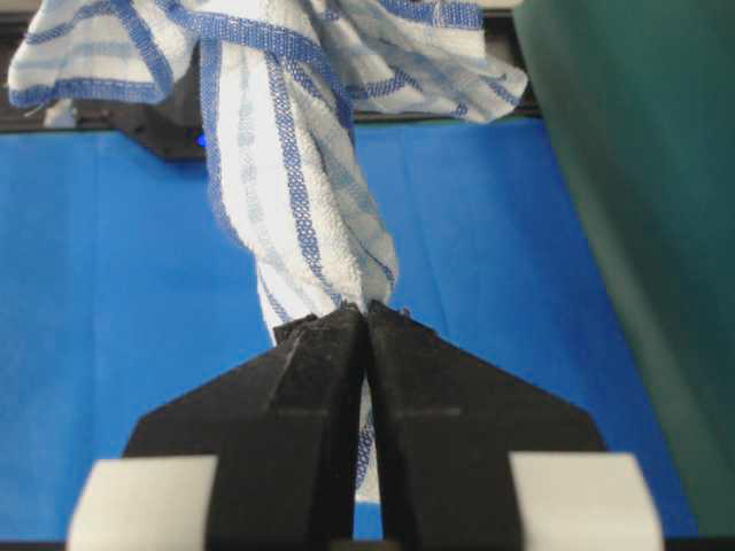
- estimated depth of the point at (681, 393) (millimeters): 559
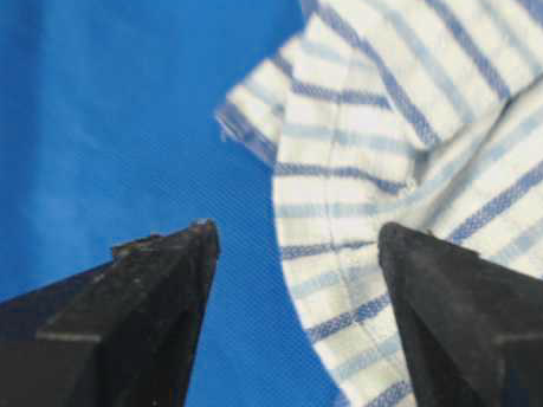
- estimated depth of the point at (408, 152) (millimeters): 240
